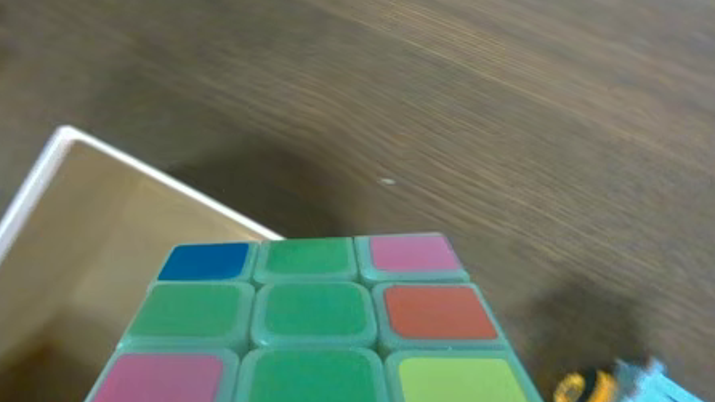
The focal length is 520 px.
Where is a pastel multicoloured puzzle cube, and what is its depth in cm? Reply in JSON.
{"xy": [308, 313], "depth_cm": 8.1}
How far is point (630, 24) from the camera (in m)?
0.354
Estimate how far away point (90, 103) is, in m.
0.393
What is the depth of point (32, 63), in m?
0.406
